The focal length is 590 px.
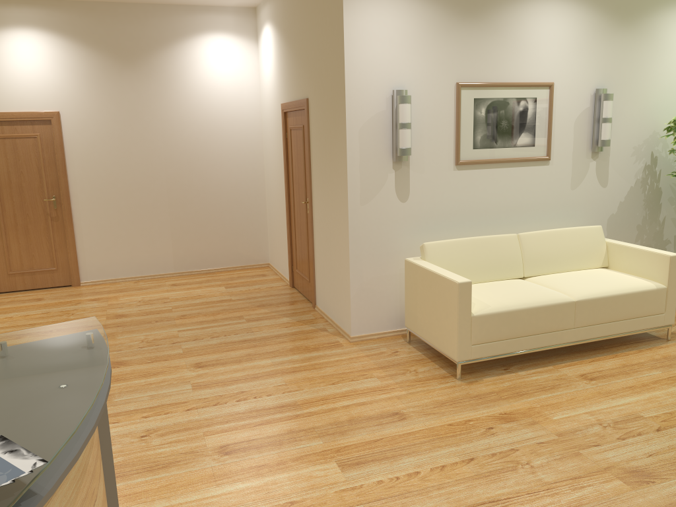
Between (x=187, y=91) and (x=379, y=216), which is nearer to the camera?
(x=379, y=216)

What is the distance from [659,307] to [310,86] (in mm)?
3607

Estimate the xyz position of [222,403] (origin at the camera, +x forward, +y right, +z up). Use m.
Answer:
(4.02, -0.79, -1.03)

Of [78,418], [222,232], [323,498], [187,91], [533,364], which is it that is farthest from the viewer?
[222,232]

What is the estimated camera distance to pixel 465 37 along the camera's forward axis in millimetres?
4935

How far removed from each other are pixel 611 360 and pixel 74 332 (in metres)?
3.97

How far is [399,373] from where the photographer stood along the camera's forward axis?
443 cm

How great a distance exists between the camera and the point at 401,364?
4.59 m

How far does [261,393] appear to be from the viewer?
4.15 metres

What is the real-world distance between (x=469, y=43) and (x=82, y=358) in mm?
4222

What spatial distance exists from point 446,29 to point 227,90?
3477 mm

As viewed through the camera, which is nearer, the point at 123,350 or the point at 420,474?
the point at 420,474

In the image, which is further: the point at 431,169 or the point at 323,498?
the point at 431,169

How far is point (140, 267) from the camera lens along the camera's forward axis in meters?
7.51

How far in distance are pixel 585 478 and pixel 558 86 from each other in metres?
3.60

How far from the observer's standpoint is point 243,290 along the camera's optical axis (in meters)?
6.89

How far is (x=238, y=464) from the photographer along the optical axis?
327 centimetres

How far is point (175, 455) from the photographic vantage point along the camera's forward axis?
3.38 m

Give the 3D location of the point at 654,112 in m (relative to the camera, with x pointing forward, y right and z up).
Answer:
(5.75, 3.11, 1.38)

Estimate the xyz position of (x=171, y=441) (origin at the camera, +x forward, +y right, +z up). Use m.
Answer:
(3.53, -1.00, -1.14)

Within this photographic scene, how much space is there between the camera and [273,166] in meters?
7.28

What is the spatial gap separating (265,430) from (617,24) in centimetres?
477

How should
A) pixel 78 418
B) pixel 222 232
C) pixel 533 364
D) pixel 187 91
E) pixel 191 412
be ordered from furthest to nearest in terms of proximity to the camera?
pixel 222 232 → pixel 187 91 → pixel 533 364 → pixel 191 412 → pixel 78 418
